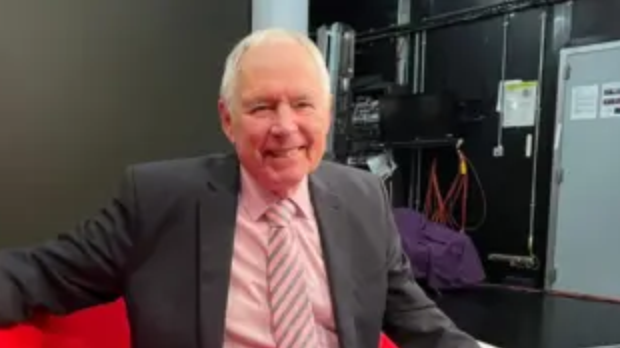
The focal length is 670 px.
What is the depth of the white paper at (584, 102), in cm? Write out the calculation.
Edges: (584, 85), (584, 119)
Real size: about 25.4 cm
Size in pixels = 119 - 85 = 34 px
Depth = focal length * real size / size in pixels = 670 * 25.4 / 34 = 500.5 cm
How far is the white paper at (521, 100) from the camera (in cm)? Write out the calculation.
Edges: (519, 80), (519, 127)
Real size: about 37.6 cm
Size in pixels = 127 - 80 = 47 px
Depth = focal length * real size / size in pixels = 670 * 37.6 / 47 = 536.0 cm
